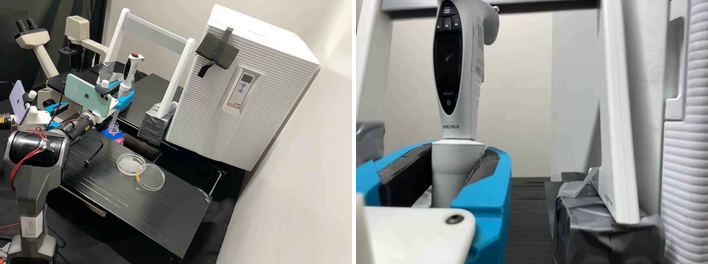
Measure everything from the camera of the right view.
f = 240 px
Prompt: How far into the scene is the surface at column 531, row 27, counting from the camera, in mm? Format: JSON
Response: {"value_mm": 900}

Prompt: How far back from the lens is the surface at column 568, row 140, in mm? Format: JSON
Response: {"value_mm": 466}

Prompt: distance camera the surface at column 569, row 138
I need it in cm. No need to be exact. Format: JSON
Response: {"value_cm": 46}

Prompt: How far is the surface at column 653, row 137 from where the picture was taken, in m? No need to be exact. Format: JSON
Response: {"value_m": 0.25}

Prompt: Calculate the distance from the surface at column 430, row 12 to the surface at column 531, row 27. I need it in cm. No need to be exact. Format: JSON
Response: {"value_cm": 68}

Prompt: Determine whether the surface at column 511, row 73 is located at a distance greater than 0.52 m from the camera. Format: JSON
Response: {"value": true}

